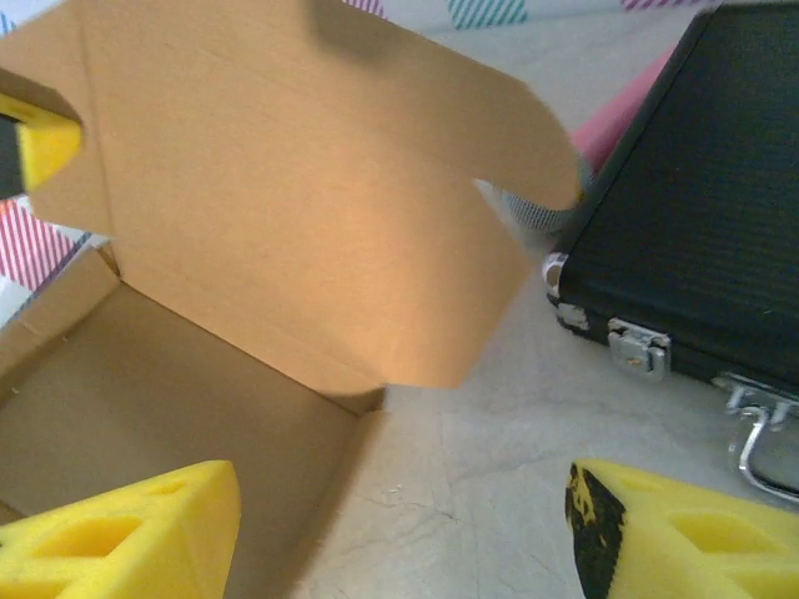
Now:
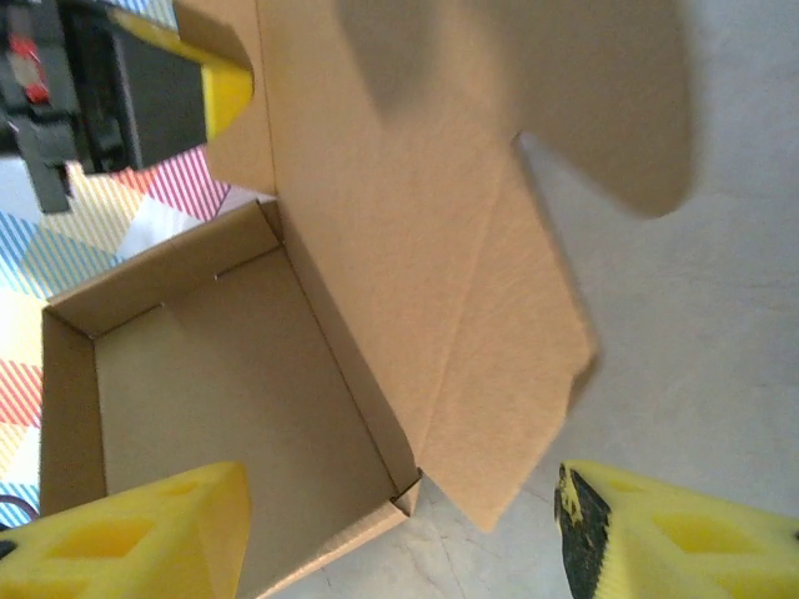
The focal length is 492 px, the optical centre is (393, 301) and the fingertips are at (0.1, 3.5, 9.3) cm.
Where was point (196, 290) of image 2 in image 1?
[48, 359]
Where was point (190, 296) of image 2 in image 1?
[43, 368]
